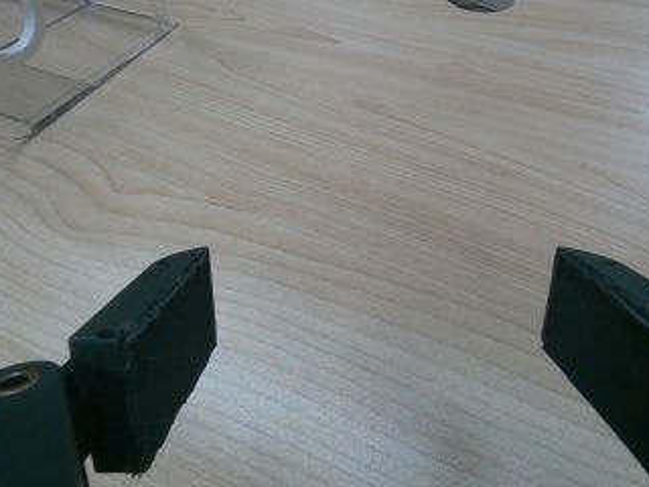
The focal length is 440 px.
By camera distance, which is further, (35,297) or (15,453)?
(35,297)

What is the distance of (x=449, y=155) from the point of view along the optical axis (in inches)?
8.17

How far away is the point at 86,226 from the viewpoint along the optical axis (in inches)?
7.44

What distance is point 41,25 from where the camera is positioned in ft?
0.700

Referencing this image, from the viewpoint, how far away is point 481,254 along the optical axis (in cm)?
17.3

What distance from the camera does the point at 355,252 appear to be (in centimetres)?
17.6

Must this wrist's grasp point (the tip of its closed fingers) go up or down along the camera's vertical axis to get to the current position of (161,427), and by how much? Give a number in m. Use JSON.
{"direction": "down", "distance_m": 0.024}

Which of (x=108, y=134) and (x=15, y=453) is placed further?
(x=108, y=134)

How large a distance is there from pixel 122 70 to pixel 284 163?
12.9cm

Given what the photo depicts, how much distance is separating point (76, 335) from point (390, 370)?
0.341ft

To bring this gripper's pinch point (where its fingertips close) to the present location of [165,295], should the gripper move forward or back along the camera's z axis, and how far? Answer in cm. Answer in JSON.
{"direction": "back", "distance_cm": 3.5}

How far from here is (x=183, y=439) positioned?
13.6cm

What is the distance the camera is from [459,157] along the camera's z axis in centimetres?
20.7

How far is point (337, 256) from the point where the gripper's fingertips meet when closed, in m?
0.064

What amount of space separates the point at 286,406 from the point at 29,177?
0.537 ft

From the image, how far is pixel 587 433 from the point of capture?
0.433ft

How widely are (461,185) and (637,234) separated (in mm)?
74

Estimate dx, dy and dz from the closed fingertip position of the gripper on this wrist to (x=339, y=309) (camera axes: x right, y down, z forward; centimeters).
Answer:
(-0.8, 1.8, 4.9)

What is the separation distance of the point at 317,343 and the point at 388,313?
0.092 feet

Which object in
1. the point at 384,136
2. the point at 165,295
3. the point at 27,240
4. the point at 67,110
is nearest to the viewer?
the point at 165,295

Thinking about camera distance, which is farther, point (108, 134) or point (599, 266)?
point (108, 134)

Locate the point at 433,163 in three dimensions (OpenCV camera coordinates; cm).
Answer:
(5.1, -3.8, 20.5)

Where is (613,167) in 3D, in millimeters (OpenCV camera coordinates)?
(136, -36, 200)

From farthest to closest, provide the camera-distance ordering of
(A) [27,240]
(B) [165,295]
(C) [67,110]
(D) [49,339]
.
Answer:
(C) [67,110] > (A) [27,240] > (D) [49,339] > (B) [165,295]

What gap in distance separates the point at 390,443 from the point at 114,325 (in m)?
0.096

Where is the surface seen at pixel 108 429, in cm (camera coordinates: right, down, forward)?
(-3.2, 2.8, 6.7)

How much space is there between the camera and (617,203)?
0.187 metres
